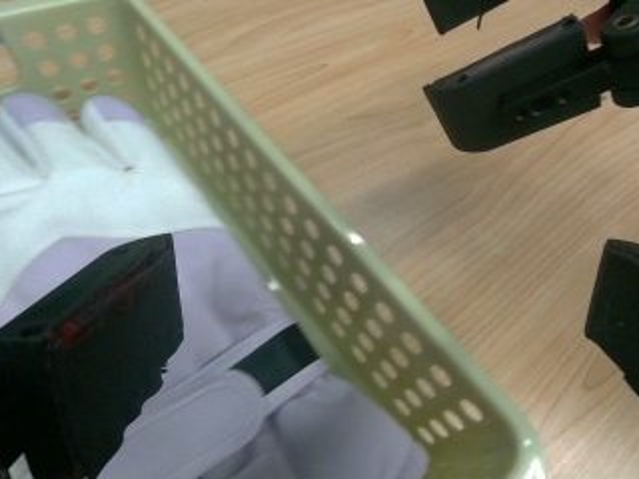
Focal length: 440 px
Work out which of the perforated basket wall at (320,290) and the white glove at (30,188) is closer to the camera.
white glove

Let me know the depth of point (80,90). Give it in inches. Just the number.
9.9

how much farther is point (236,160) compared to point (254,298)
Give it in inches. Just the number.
1.6

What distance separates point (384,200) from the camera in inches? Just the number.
11.0

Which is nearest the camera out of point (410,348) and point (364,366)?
point (410,348)

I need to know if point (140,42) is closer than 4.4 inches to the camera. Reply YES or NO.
NO

